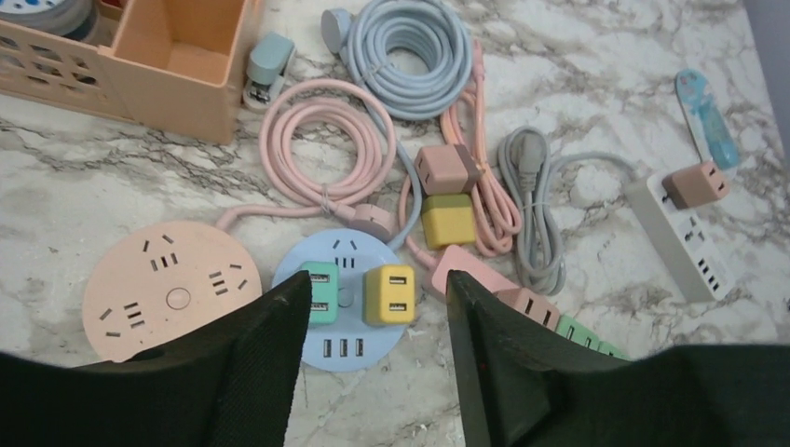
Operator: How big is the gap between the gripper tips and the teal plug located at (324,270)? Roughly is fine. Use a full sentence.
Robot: The teal plug located at (324,270) lies roughly 12 centimetres from the fingertips.
